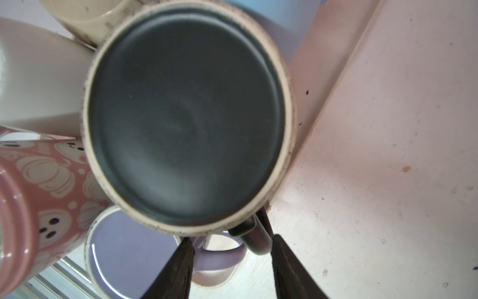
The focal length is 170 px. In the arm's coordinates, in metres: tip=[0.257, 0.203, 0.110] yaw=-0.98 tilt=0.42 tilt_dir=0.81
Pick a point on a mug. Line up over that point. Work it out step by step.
Mug: at (53, 197)
Going straight down, the gripper lands at: (235, 190)
Offset right in the image ≈ -0.106 m
Offset up in the image ≈ 0.022 m (measured parallel to the ground, though from here the point appears below the landing spot)
Image right, in the arm's axes = (cos(yaw), sin(yaw)) = (cos(-0.98), sin(-0.98)) = (0.557, -0.830)
Image up, in the arm's axes = (-sin(yaw), cos(yaw)) = (0.830, 0.557)
Move = offset right × image right + offset up × image up = -0.106 × (0.557, -0.830) + 0.022 × (0.830, 0.557) = (-0.041, 0.100) m
Goal = tip + move = (0.257, 0.203) + (-0.041, 0.100) = (0.216, 0.303) m
Length of the move = √((-0.041)² + 0.100²) = 0.108 m
Lined up already (within 0.02 m)? 0.108 ≥ 0.02, so no
